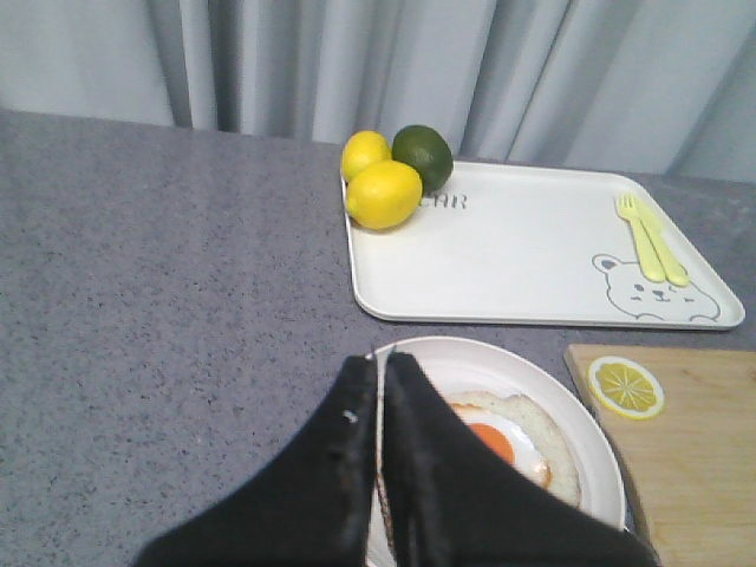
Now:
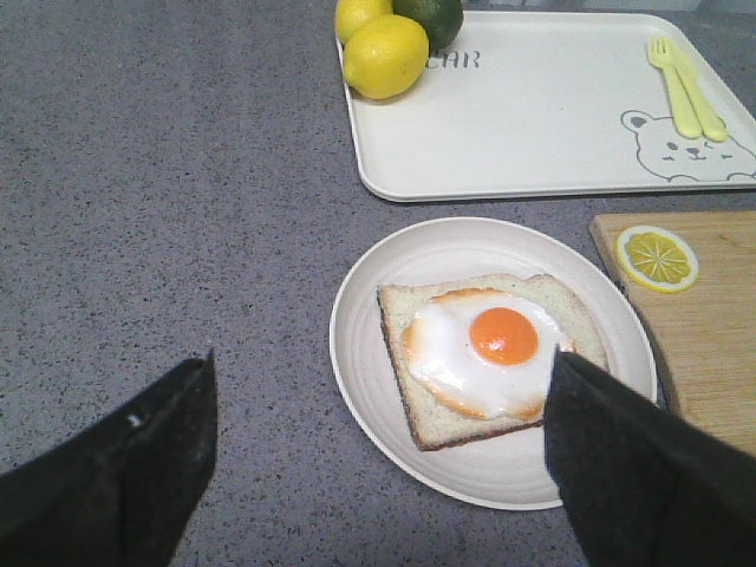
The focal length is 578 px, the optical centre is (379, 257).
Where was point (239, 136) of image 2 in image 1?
[246, 253]
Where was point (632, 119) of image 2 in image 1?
[603, 262]
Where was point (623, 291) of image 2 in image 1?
[594, 415]
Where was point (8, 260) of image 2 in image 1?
[18, 352]
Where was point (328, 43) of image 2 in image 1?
[333, 179]
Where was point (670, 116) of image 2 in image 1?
[637, 261]
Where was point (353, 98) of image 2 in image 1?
[353, 226]
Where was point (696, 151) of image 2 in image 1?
[661, 294]
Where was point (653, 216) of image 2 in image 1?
[622, 349]
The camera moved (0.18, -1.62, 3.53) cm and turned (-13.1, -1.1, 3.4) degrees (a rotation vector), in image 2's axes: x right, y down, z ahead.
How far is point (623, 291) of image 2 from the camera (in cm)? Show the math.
Same point in image 1: (594, 415)
Lens distortion: small
Without the rotation = (594, 415) rotated by (13.1, 1.1, -3.4) degrees = (604, 267)
Disparity in y = 267 − 291 = -24 px
Pixels from centre = 267 − 257 = 10 px
Depth = (focal length × move down − pixels from centre × move ahead) / disparity = (578 × (-1.62) − 10 × 3.53) / (-24) = (-936.36 − 35.3) / (-24) = -971.66 / (-24) = 40.5 cm
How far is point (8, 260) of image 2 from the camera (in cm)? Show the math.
Same point in image 1: (18, 352)
Lens distortion: small
Without the rotation = (18, 352) rotated by (13.1, 1.1, -3.4) degrees = (41, 239)
Disparity in x = 41 − 8 = 33 px
Pixels from centre = 41 − 379 = -338 px
Depth = (focal length × move right − pixels from centre × move ahead) / disparity = (578 × 0.18 − (-338) × 3.53) / 33 = (104.04 − (-1193.14)) / 33 = 1297.18 / 33 = 39.3 cm
